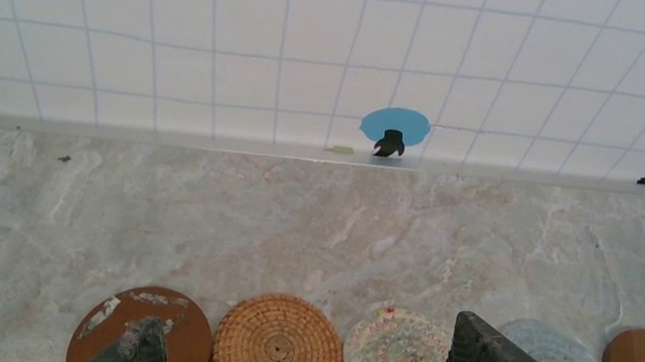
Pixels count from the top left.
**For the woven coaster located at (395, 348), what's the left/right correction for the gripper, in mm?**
Right 78 mm

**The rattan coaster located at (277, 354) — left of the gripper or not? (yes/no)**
Yes

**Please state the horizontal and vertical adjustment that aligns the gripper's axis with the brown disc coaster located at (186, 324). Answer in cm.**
Left 9.7 cm, down 20.8 cm

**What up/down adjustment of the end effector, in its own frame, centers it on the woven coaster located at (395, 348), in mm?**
Down 236 mm

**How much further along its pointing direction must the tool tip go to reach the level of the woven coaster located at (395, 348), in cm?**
21.5 cm

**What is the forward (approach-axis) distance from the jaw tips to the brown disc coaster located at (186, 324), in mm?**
213 mm

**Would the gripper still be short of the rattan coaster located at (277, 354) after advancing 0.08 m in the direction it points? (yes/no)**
Yes

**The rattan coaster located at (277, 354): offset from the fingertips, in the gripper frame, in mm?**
Left 22 mm, down 228 mm, forward 201 mm

